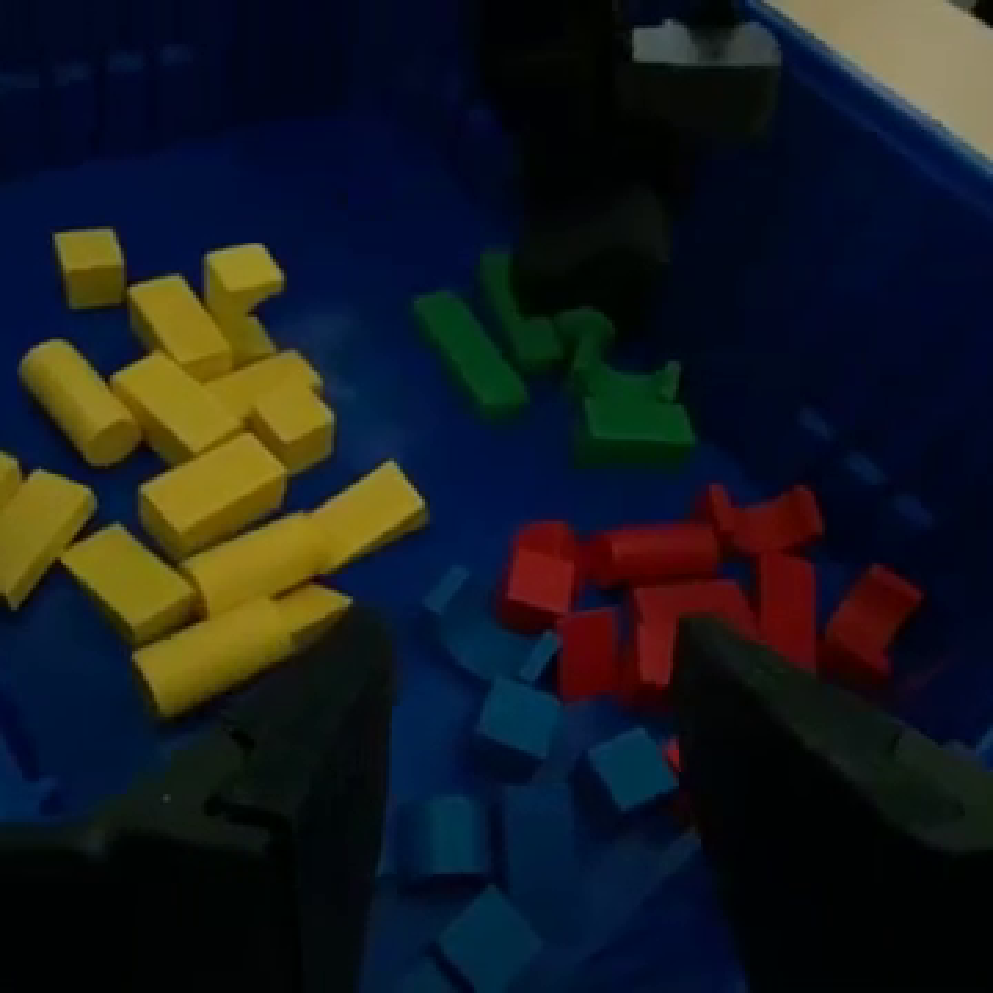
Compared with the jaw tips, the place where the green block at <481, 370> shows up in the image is higher.
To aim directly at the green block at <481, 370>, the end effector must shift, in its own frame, down.
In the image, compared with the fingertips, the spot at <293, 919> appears lower.
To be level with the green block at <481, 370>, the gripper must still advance 39.7 centimeters.
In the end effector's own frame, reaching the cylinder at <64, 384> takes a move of 18.9 centimeters left, 4.0 centimeters down and 31.4 centimeters forward.
